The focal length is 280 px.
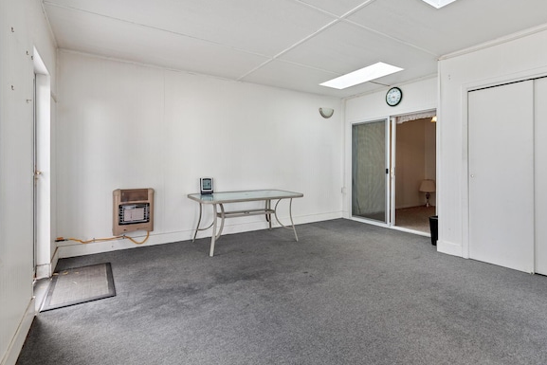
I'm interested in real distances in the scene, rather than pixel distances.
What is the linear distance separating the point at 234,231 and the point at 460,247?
3.33m

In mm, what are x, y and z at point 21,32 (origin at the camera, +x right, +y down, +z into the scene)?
(-1682, -999, 1956)

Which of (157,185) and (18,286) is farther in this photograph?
(157,185)

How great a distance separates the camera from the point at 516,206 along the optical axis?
3.14 m

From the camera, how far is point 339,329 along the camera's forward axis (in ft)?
6.49

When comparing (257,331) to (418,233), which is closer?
(257,331)

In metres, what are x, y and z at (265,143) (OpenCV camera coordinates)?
(-0.14, -0.71, 5.21)

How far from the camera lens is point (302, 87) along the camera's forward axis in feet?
17.4

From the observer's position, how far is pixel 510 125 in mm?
3171

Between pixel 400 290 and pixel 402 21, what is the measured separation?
2610 mm

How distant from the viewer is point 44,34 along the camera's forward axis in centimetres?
276

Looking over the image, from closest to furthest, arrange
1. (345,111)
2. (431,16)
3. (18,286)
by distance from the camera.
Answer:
(18,286) → (431,16) → (345,111)

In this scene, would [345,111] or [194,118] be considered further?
[345,111]

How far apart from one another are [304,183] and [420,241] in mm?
2327

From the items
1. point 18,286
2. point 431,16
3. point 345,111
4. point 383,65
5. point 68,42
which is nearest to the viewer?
point 18,286

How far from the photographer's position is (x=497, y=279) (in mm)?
2863

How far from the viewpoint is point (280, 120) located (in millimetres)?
5355

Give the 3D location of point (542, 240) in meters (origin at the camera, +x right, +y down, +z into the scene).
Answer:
(2.87, 0.62, 2.95)

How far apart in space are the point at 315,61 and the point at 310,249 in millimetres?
2602

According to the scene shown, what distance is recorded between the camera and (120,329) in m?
2.02

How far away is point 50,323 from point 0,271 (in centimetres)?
84

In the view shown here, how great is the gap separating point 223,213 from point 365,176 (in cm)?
324

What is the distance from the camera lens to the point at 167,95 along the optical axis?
425 cm
